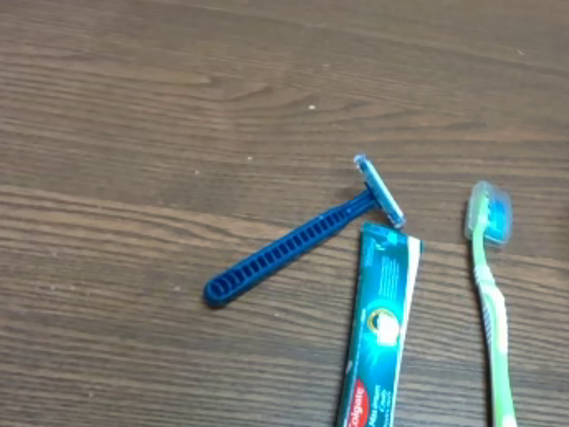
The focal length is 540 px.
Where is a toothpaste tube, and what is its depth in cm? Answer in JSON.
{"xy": [389, 247], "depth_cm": 26.7}
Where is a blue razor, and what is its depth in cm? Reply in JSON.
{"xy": [275, 255], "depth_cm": 25.8}
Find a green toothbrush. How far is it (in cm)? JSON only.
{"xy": [488, 227], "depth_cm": 29.9}
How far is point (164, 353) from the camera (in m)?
0.225
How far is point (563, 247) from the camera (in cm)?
30.5
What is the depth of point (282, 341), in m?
0.238
